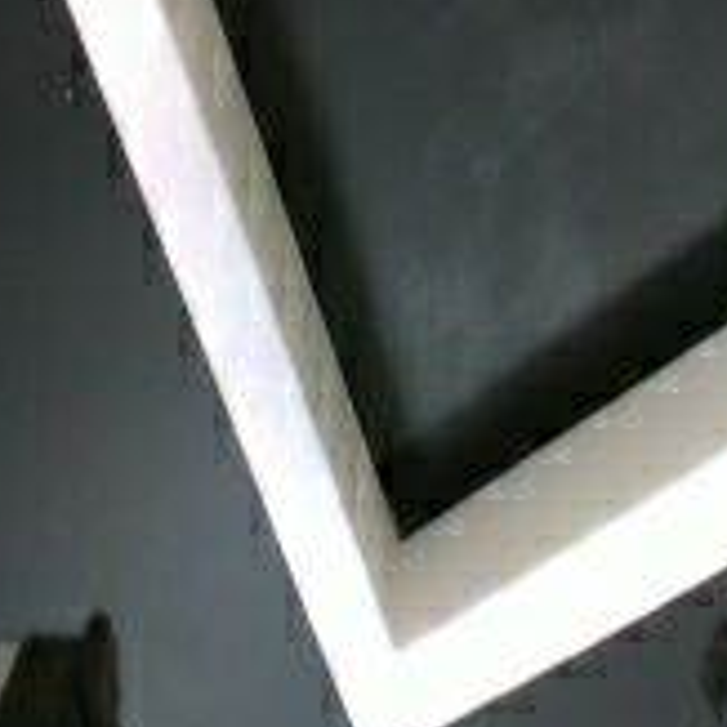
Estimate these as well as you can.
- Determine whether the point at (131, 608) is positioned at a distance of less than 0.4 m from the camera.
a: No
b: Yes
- b
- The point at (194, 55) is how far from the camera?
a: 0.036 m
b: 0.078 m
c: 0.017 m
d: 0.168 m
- d
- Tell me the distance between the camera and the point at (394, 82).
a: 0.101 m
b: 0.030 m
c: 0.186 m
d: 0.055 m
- c
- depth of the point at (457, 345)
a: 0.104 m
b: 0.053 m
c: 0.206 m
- c
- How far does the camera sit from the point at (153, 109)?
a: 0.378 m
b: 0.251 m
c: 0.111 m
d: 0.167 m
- d
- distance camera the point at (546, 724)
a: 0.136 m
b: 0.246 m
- b
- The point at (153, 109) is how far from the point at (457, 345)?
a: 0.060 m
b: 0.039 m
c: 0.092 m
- c
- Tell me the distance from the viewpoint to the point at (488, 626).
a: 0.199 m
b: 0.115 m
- a
